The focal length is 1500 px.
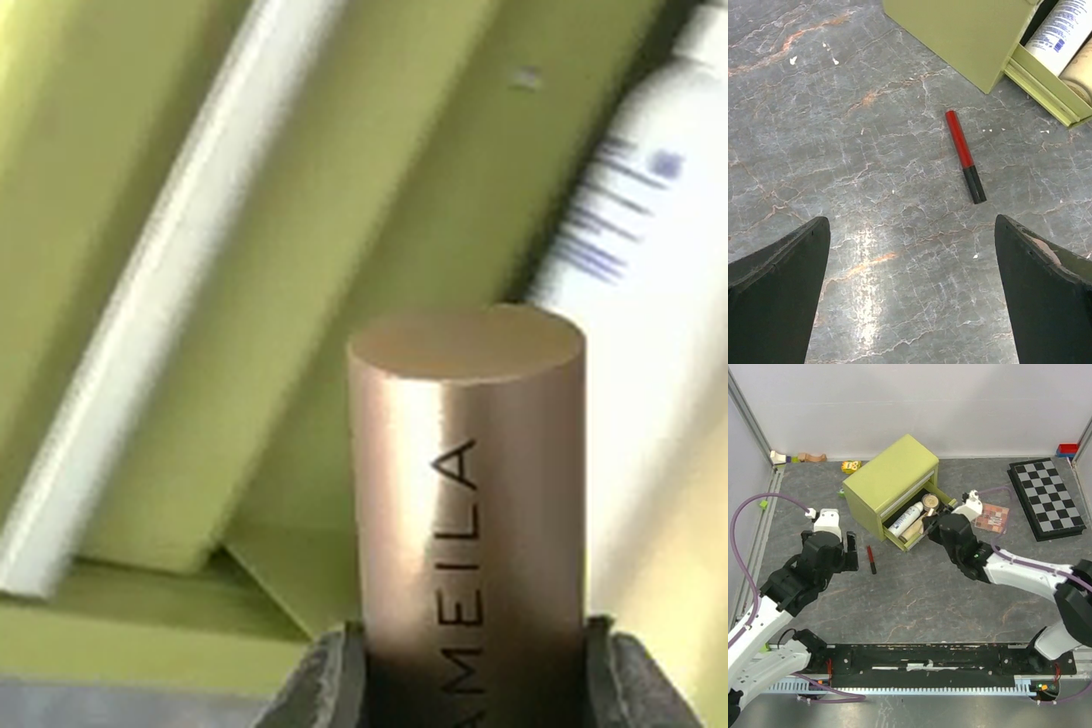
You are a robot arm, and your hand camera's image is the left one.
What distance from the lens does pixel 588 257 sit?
28.2 centimetres

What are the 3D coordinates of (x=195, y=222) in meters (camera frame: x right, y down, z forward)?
(-0.027, -0.023, 0.252)

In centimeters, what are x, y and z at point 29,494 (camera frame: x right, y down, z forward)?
(-5.6, 2.3, 26.1)

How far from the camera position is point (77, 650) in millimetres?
279

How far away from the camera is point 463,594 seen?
0.126 metres

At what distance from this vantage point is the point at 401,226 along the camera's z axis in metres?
0.319

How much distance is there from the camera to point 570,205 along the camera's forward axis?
1.133 feet

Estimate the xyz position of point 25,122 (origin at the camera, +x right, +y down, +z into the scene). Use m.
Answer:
(-0.048, -0.034, 0.224)

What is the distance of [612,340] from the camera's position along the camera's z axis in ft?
0.897

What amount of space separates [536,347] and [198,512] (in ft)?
0.591

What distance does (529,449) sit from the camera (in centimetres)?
12.3

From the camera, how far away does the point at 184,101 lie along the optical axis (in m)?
0.239

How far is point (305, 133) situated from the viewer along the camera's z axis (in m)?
0.263

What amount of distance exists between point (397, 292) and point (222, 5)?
10.3 centimetres
